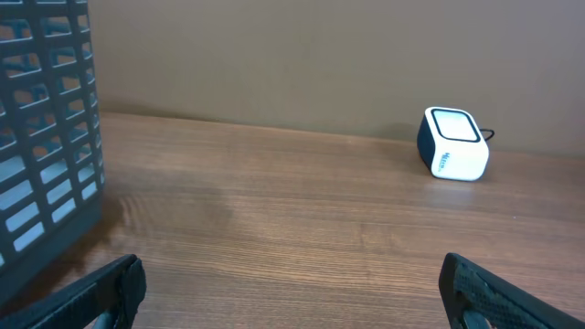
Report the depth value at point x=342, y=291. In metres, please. 0.292 metres
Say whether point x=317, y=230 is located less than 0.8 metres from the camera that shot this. Yes
